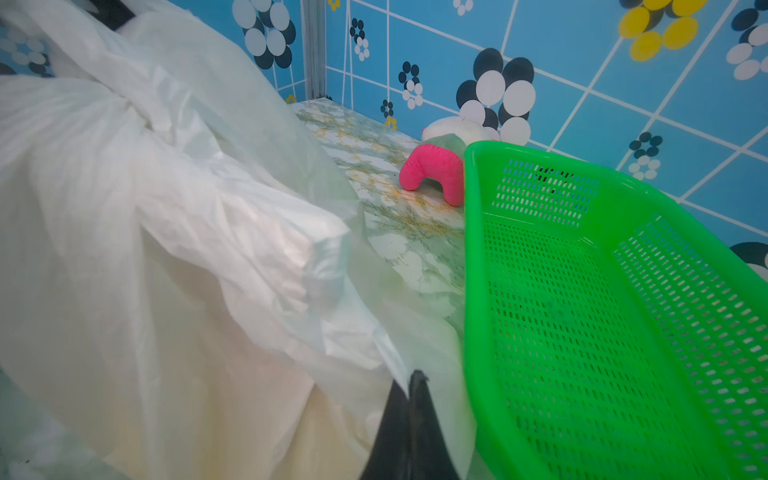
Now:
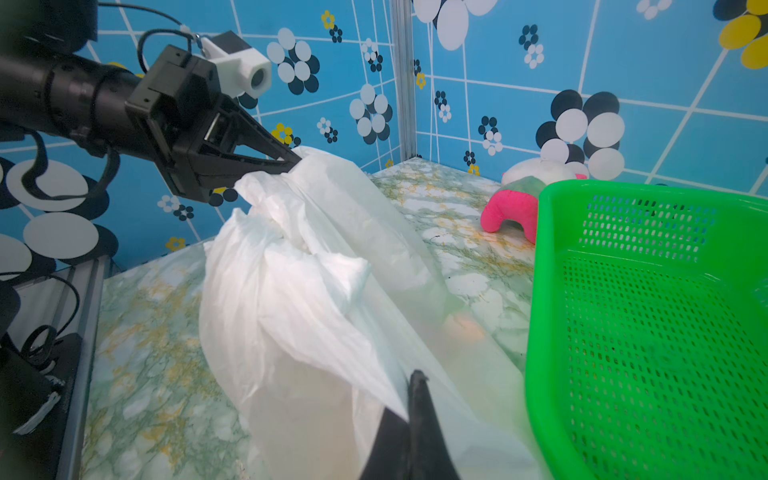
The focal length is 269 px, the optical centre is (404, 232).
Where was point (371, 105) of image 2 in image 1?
[266, 13]
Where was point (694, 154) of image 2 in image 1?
[583, 132]
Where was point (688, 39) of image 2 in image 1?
[598, 18]
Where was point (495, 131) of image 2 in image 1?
[416, 81]
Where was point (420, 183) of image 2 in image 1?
[330, 128]
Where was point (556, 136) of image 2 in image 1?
[475, 97]
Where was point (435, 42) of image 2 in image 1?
out of view
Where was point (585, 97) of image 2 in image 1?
[505, 60]
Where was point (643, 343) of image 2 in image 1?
[542, 299]
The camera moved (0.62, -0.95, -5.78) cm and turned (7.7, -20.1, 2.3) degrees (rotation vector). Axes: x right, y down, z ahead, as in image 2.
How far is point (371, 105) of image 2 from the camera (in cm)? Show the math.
In image 1: (266, 13)
Lens distortion: small, but non-square pixels can throw off triangulation
Depth by eye: about 73.2 cm
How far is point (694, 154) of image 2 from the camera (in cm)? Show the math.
In image 1: (583, 132)
Lens distortion: small
With the camera's turn undone = (583, 132) rotated by (-7.7, 20.1, -2.3) degrees = (747, 130)
Parallax in x = 747 - 694 = 53 px
Pixels from centre = 747 - 404 = 343 px
Depth = (focal length * move right - pixels from centre * move ahead) / parallax = (269 * 0.62 - 343 * (-5.78)) / 53 = (166.78 - (-1982.54)) / 53 = 2149.32 / 53 = 40.6 cm
